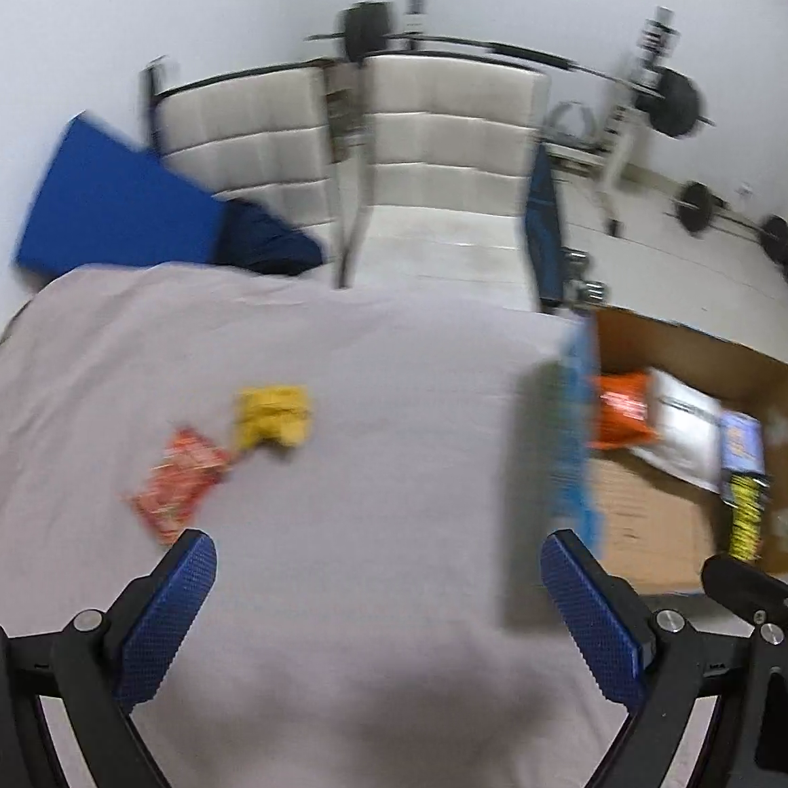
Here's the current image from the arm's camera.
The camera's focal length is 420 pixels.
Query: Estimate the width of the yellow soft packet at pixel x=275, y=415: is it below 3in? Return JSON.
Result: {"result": true}
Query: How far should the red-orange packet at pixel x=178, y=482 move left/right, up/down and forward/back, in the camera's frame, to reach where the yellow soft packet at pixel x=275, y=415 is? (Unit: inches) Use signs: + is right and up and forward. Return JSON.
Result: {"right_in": 4.0, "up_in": 2.7, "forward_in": 1.0}
